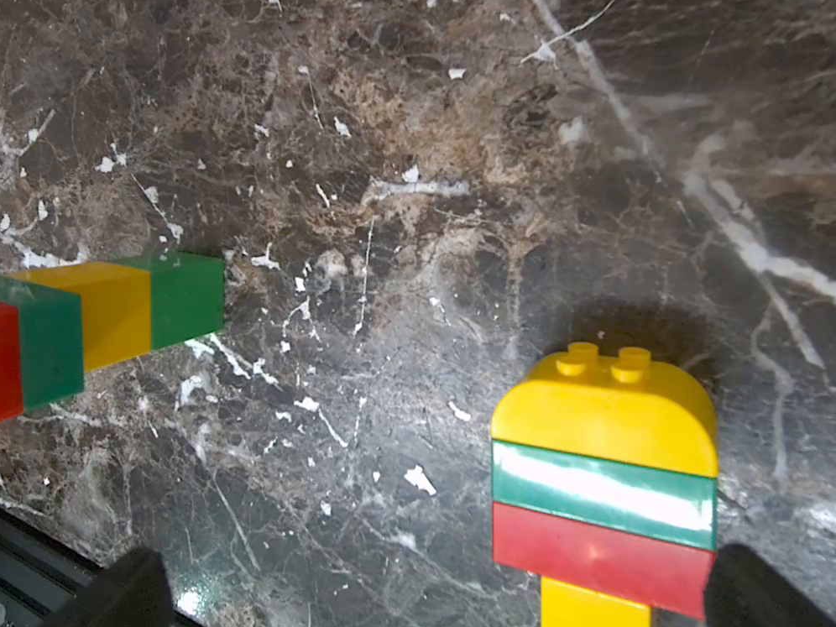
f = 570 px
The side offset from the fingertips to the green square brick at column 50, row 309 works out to 4.9 in to the left.
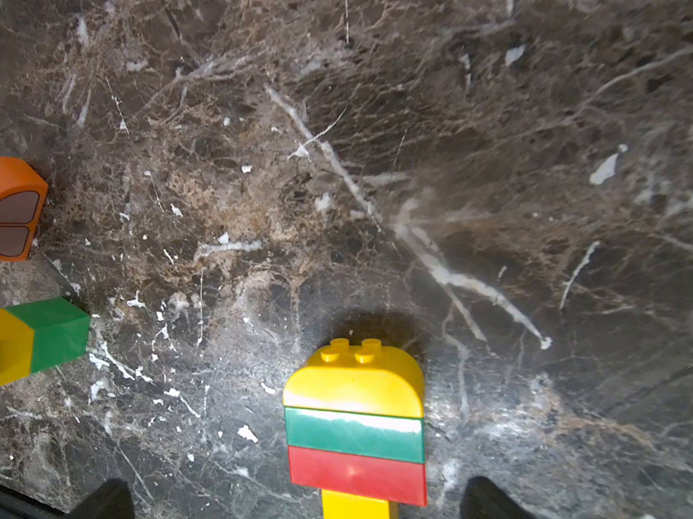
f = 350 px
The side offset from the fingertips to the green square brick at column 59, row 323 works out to 6.4 in to the left.
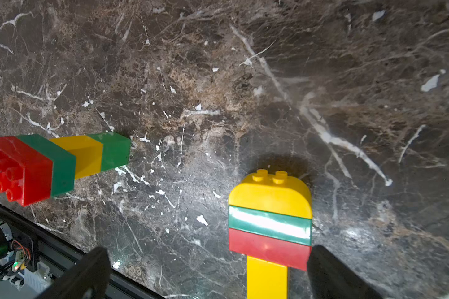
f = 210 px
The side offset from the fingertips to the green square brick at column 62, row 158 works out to 5.0 in to the left.
